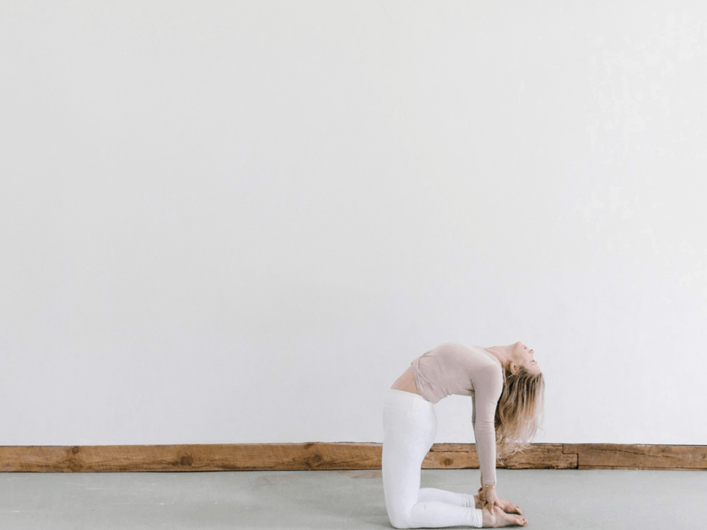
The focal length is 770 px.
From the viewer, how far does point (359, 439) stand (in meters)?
4.35

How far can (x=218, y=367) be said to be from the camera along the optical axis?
14.4 ft

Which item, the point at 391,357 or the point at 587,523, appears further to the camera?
the point at 391,357

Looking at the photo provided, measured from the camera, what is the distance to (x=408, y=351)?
14.1ft

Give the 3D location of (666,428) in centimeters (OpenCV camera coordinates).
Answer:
(174, 90, 425)

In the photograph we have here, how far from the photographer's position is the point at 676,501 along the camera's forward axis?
3742 mm

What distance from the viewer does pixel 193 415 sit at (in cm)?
441

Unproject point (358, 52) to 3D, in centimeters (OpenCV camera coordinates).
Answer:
(3, -120, 426)

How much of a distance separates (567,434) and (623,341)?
61 cm

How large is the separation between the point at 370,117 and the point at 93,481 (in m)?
2.44

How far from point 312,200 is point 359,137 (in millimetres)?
437

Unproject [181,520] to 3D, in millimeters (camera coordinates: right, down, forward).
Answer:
(-764, 1140, 3622)

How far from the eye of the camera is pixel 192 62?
433 centimetres

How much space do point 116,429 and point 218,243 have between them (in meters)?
1.16

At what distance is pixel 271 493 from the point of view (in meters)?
3.99

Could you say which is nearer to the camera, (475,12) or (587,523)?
(587,523)

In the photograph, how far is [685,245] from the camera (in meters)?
4.21

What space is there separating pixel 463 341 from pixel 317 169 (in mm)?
1266

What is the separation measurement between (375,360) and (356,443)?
46 centimetres

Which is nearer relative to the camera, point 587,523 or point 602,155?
point 587,523

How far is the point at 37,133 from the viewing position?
4387 mm
